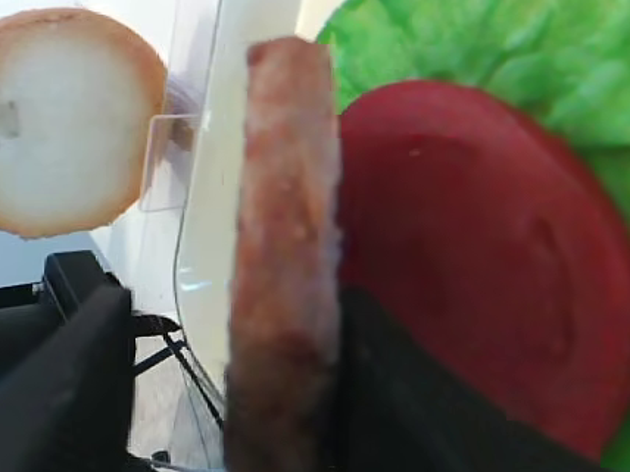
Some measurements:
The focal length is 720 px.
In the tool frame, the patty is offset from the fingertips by 0.8 cm right, 1.7 cm up and 1.3 cm back.
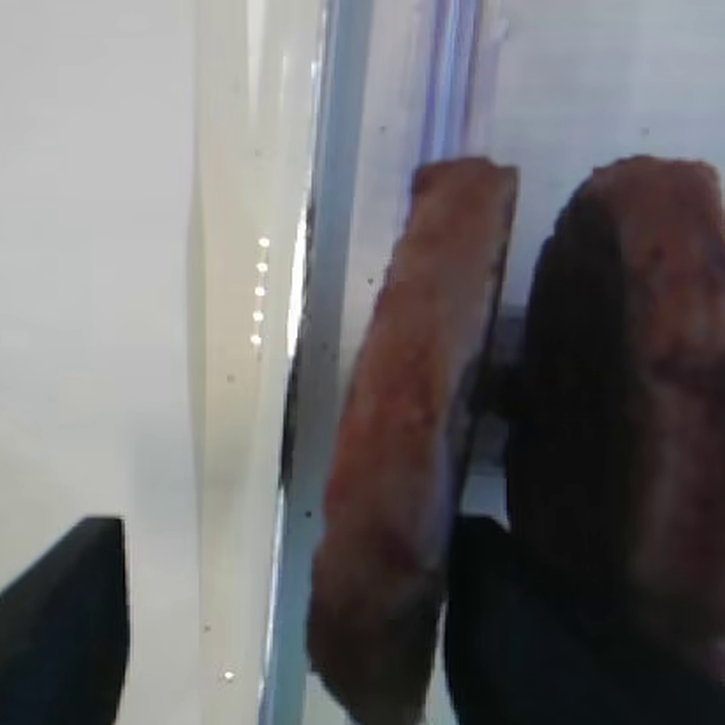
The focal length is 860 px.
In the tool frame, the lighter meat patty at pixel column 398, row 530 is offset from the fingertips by 1.3 cm right, 1.6 cm up and 1.6 cm back.
